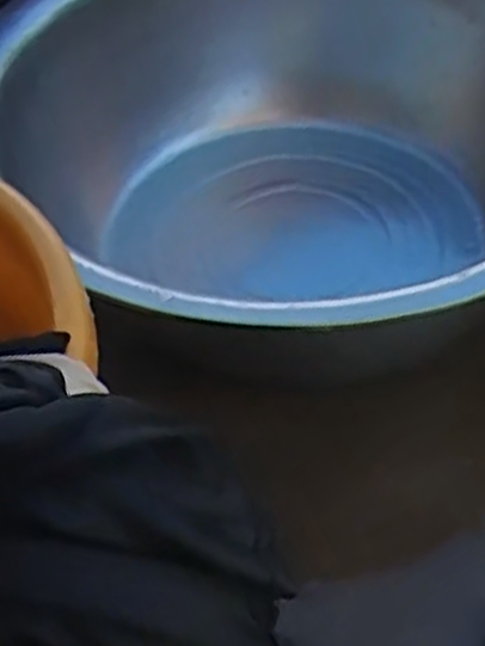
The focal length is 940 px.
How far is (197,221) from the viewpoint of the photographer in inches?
36.58

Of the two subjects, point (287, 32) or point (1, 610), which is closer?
point (1, 610)

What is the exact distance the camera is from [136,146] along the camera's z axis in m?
0.931

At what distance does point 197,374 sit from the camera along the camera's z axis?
0.661 metres

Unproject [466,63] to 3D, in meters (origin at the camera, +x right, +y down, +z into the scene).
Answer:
(0.207, -0.237, 0.885)

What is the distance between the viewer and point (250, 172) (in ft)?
3.092

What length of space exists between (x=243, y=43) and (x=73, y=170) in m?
0.203

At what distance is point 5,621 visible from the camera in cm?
35.1

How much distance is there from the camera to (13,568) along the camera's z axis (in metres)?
0.347

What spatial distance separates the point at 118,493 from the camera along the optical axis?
0.358 m

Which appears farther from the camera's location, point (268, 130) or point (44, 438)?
point (268, 130)

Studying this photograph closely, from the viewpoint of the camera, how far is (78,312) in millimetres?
486

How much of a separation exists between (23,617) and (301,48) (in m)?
0.698

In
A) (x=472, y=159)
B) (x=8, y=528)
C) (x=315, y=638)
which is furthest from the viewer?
(x=472, y=159)

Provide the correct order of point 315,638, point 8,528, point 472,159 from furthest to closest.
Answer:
point 472,159 → point 315,638 → point 8,528

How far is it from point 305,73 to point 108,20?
190 millimetres

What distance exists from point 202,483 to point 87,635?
2.90 inches

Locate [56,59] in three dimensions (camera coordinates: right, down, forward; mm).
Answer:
(-166, -235, 877)

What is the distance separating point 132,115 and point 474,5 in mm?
331

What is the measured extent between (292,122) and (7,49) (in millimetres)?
273

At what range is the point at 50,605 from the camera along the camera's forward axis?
1.154ft

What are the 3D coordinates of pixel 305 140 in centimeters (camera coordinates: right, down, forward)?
(6.2, -17.9, 94.7)

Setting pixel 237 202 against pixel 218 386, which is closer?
pixel 218 386
